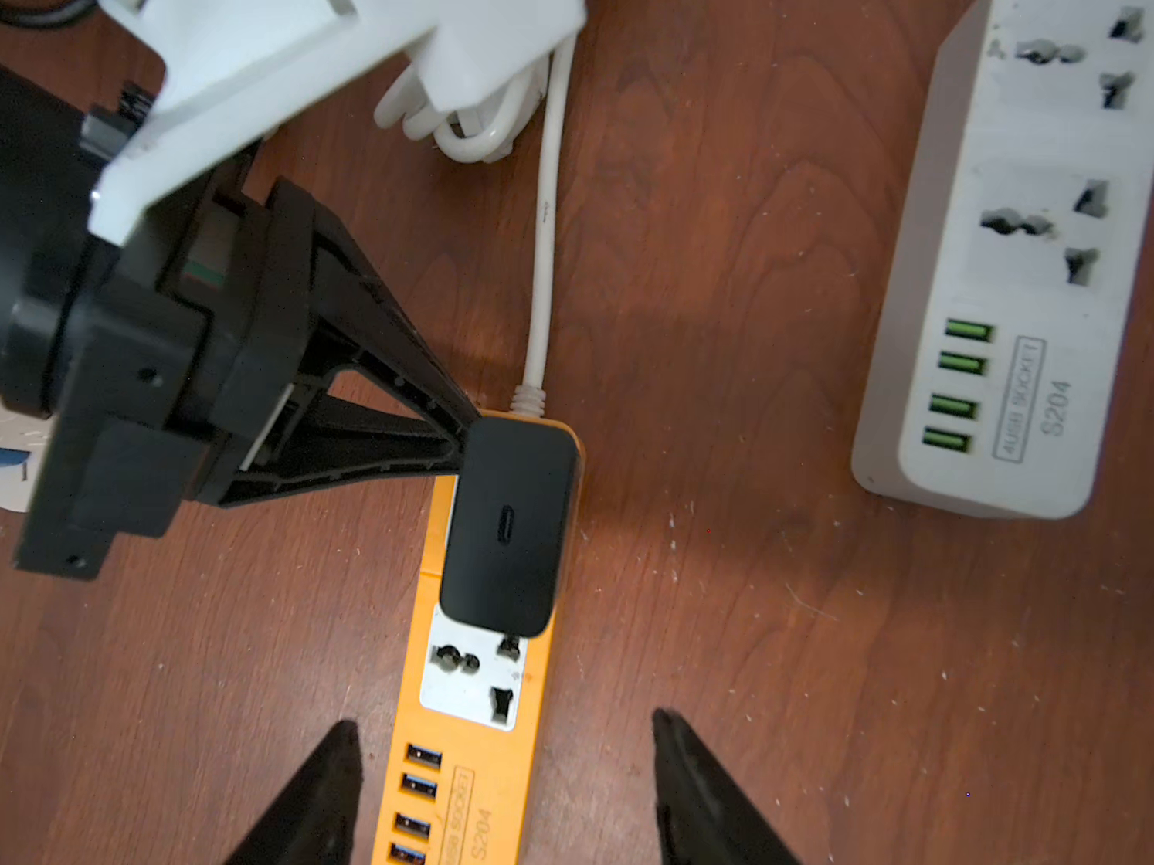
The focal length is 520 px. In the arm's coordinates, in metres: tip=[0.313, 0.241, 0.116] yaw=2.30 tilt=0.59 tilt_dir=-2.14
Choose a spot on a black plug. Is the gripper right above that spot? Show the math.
Black plug: at (506, 531)
Where the gripper would land: (571, 632)
Gap right in the picture ≈ -0.008 m
Gap up in the picture ≈ 0.037 m
Picture right, in the arm's axes = (cos(yaw), sin(yaw)) = (cos(2.30), sin(2.30)) = (-0.666, 0.746)
Picture up, in the arm's axes = (-sin(yaw), cos(yaw)) = (-0.746, -0.666)
Move = gap right * picture right + gap up * picture up = -0.008 * (-0.666, 0.746) + 0.037 * (-0.746, -0.666) = (-0.022, -0.031) m
New position = tip + move = (0.313, 0.241) + (-0.022, -0.031) = (0.291, 0.210) m
Distance to move = sqrt((-0.022)^2 + (-0.031)^2) = 0.038 m
Lined up (within 0.02 m)? 0.038 >= 0.02, so no
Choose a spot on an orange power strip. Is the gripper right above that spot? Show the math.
Orange power strip: at (502, 804)
Where the gripper would land: (571, 632)
Gap right in the picture ≈ -0.020 m
Gap up in the picture ≈ -0.045 m
Picture right, in the arm's axes = (cos(yaw), sin(yaw)) = (cos(2.30), sin(2.30)) = (-0.666, 0.746)
Picture up, in the arm's axes = (-sin(yaw), cos(yaw)) = (-0.746, -0.666)
Move = gap right * picture right + gap up * picture up = -0.020 * (-0.666, 0.746) + (-0.045) * (-0.746, -0.666) = (0.047, 0.015) m
New position = tip + move = (0.313, 0.241) + (0.047, 0.015) = (0.360, 0.256) m
Distance to move = sqrt(0.047^2 + 0.015^2) = 0.049 m
Lined up (within 0.02 m)? 0.049 >= 0.02, so no
